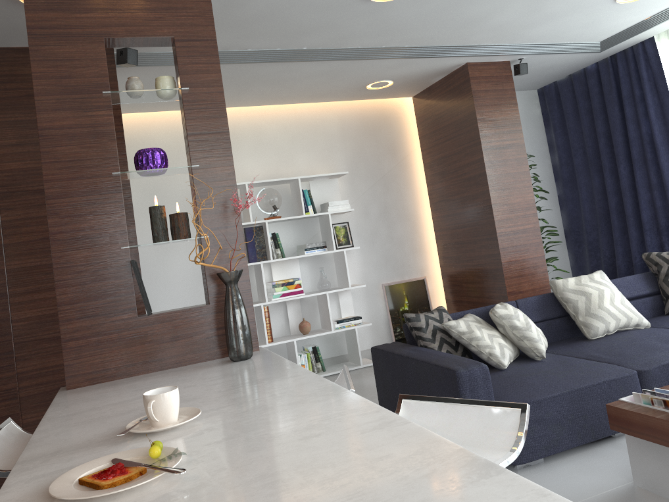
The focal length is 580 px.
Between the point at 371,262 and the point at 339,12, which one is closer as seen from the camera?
the point at 339,12

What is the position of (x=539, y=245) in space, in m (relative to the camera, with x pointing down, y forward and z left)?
(-0.05, 5.11, -1.79)

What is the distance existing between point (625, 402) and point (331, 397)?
59.0 inches

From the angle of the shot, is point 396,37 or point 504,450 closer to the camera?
point 504,450

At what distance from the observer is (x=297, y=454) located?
112 cm

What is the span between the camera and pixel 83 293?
2211 millimetres

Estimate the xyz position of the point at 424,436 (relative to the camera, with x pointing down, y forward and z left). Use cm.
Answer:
(34, 112, -17)

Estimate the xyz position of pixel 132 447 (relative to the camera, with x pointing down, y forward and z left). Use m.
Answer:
(0.43, 1.34, 0.45)

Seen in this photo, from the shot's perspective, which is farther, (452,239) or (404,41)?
(452,239)

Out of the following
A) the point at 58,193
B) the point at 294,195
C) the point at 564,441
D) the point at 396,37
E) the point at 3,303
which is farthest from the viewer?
the point at 294,195

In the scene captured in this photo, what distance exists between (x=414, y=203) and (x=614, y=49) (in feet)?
7.75

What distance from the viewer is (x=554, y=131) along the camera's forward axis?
20.7 feet

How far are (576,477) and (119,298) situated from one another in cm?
205

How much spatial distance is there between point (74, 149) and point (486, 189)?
3628mm

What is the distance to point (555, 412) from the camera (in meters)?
2.79

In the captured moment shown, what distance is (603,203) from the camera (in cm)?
592

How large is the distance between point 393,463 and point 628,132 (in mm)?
5373

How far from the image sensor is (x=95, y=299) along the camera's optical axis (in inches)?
87.6

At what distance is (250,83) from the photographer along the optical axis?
465 cm

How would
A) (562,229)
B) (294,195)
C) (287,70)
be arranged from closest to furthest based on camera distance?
1. (287,70)
2. (294,195)
3. (562,229)

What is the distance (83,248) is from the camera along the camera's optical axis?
7.28 ft

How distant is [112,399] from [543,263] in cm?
411

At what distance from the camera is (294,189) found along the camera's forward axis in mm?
5448
